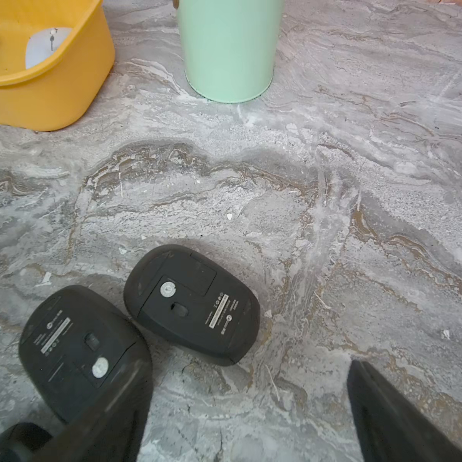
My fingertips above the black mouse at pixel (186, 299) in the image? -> no
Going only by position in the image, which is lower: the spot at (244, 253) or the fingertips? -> the fingertips
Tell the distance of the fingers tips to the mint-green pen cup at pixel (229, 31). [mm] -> 262
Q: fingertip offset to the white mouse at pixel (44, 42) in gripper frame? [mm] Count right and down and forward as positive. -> (-230, -131, 273)
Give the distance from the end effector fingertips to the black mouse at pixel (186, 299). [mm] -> 98
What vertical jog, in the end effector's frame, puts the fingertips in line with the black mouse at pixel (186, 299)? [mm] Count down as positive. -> 35
